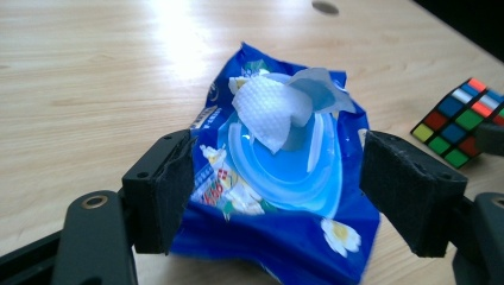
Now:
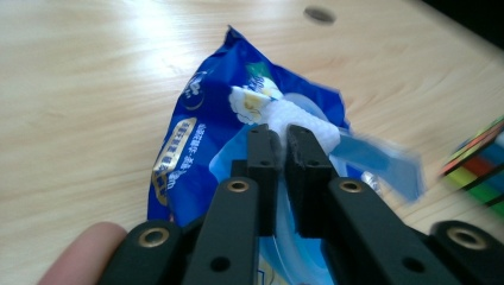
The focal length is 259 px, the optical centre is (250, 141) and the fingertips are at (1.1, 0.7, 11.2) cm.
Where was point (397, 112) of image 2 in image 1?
[382, 84]
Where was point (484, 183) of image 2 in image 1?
[438, 137]
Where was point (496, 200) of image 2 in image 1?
[447, 151]
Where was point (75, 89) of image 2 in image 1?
[122, 41]
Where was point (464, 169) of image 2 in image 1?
[424, 125]
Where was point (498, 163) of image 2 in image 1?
[449, 116]
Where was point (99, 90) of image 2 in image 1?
[140, 44]
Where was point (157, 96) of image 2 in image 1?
[184, 52]
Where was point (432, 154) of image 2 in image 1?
[405, 117]
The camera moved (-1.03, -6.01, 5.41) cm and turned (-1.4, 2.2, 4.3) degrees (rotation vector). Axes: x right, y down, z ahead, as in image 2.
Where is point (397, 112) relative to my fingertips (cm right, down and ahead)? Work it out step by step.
In image 1: (382, 84)
Lens distortion: small
Without the rotation = (382, 84) rotated by (1.4, -2.2, -4.3) degrees = (366, 69)
Shift in y = 69 − 112 = -43 px
Pixels from centre = 69 − 141 = -72 px
Depth = (focal length × move down − pixels from centre × move ahead) ÷ shift = (259 × (-6.01) − (-72) × 5.41) ÷ (-43) = (-1556.59 − (-389.52)) ÷ (-43) = -1167.07 ÷ (-43) = 27.1 cm
Right of the camera ≈ 15.5 cm
Down from the camera ≈ -3.1 cm
From the fingertips = (right, down, depth) − fingertips = (15.5, -3.1, 27.1) − (1.1, 0.7, 11.2) = (14.4, -3.8, 15.9) cm
If I closed now, would that point be between the fingertips? no
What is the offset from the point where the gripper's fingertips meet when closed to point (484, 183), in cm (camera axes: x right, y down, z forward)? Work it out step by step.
In image 1: (438, 137)
Lens distortion: small
Without the rotation = (438, 137) rotated by (1.4, -2.2, -4.3) degrees = (422, 117)
Shift in y = 117 − 183 = -66 px
Pixels from centre = 117 − 141 = -24 px
Depth = (focal length × move down − pixels from centre × move ahead) ÷ shift = (259 × (-6.01) − (-24) × 5.41) ÷ (-66) = (-1556.59 − (-129.84)) ÷ (-66) = -1426.75 ÷ (-66) = 21.6 cm
Right of the camera ≈ 19.8 cm
Down from the camera ≈ 3.5 cm
From the fingertips = (right, down, depth) − fingertips = (19.8, 3.5, 21.6) − (1.1, 0.7, 11.2) = (18.7, 2.8, 10.4) cm
If I closed now, would that point be between the fingertips? no
